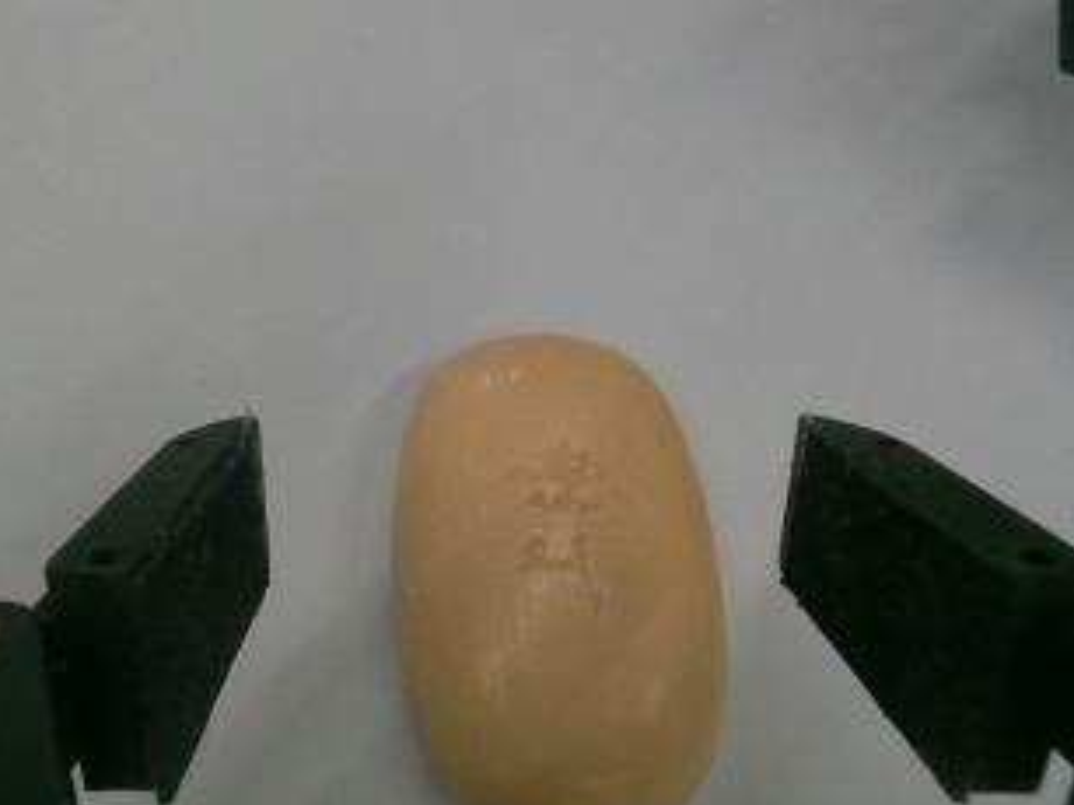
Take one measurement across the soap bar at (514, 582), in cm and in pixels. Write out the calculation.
True size: about 5.5 cm
Edge pixels: (397, 582), (715, 582)
Size in pixels = 715 - 397 = 318 px
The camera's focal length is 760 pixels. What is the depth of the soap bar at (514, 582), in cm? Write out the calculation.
Depth = focal length * true size / size in pixels = 760 * 5.5 / 318 = 13.1 cm
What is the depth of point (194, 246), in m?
0.19
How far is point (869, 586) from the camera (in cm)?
8.2
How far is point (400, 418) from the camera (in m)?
0.17
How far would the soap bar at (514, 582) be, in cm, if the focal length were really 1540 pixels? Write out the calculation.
Depth = focal length * true size / size in pixels = 1540 * 5.5 / 318 = 26.6 cm
